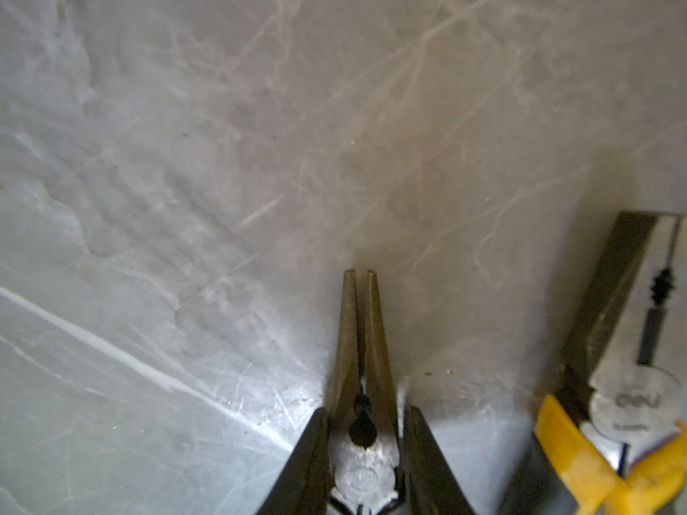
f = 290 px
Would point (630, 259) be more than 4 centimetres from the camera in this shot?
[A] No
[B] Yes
B
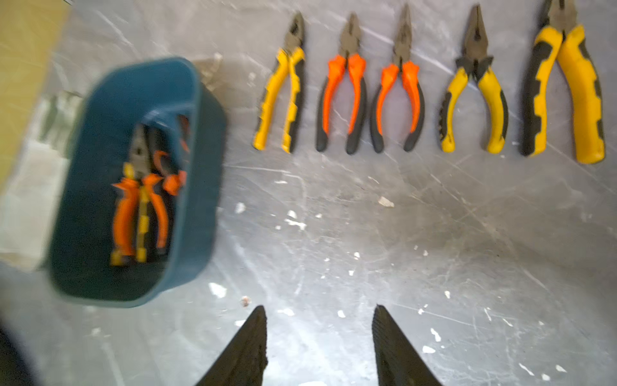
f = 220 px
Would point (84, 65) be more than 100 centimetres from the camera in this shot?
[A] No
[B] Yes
A
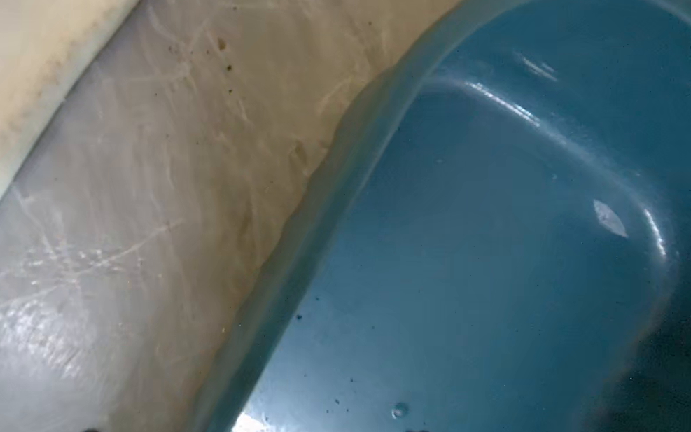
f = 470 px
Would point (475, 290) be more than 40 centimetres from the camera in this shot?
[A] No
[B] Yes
A
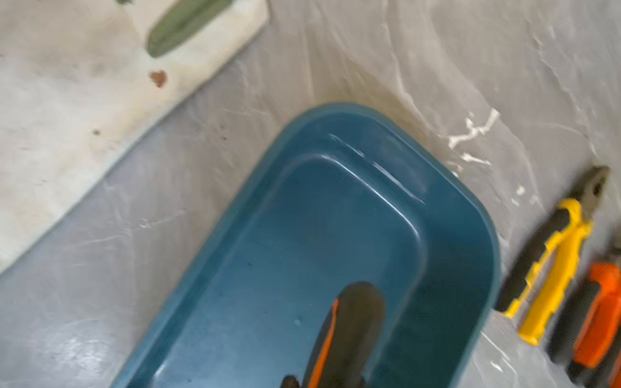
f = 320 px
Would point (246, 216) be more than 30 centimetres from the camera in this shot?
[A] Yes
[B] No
B
